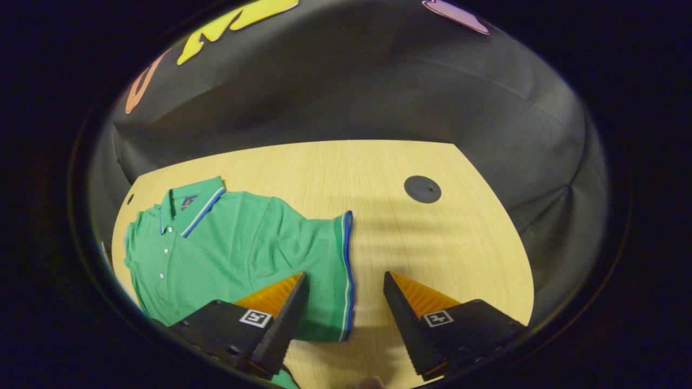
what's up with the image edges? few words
dark fisheye vignette, black corners
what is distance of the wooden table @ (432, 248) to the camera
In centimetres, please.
16.2 cm
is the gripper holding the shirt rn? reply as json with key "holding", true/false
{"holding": false}
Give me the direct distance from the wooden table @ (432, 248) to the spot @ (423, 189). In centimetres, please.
9.8 cm
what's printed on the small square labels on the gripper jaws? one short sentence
Each has a black and white marker pattern, like a fiducial tag.
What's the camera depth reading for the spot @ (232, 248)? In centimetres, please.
15.4 cm
